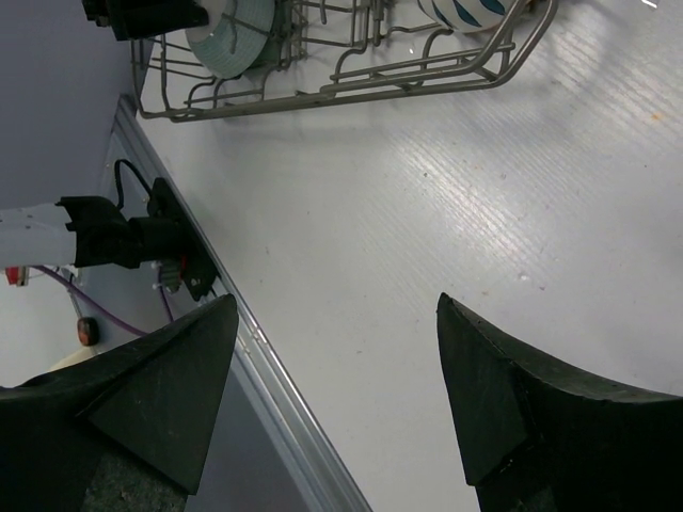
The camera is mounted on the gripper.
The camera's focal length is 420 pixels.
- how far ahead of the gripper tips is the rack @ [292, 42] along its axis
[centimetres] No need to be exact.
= 35
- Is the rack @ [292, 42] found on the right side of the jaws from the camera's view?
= No.
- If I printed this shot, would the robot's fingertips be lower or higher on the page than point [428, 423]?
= Higher.
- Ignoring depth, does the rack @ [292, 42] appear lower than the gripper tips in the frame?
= No.
